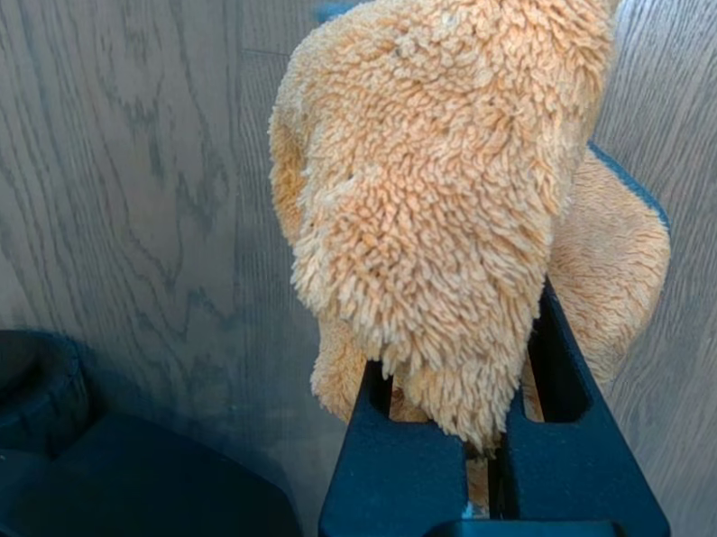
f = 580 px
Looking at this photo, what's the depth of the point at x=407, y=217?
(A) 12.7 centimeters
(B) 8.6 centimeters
B

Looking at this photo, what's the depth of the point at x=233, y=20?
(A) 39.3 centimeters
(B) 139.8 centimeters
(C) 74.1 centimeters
A

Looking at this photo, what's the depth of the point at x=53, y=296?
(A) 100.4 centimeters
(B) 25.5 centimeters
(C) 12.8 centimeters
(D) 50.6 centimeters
D

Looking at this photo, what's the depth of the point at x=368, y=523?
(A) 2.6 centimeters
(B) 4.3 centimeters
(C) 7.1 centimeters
C

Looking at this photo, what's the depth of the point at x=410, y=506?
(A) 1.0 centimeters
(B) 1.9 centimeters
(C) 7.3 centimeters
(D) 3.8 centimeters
C

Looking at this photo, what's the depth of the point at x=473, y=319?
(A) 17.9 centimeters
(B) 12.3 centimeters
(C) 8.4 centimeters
C

